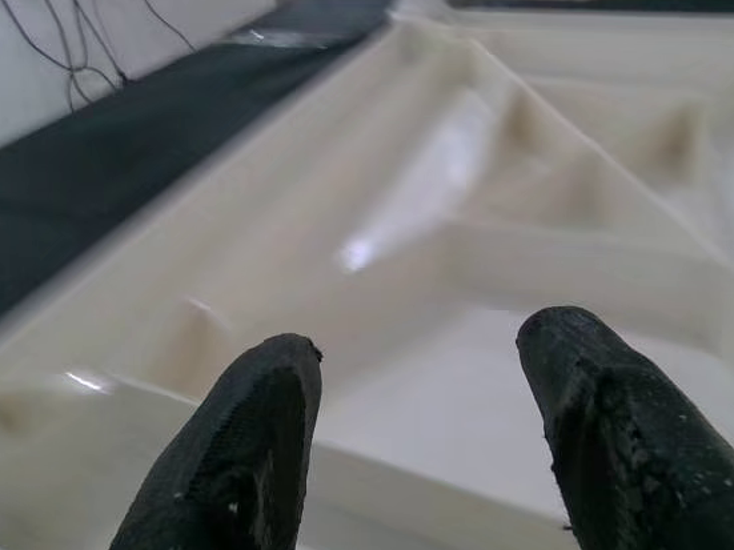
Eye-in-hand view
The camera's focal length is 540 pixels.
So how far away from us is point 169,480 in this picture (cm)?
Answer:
6.5
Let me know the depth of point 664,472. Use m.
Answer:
0.058
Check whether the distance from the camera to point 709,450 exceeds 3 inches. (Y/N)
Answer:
N.
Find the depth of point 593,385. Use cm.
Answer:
7.1
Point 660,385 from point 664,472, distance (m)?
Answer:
0.013
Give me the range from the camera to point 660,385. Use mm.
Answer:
68
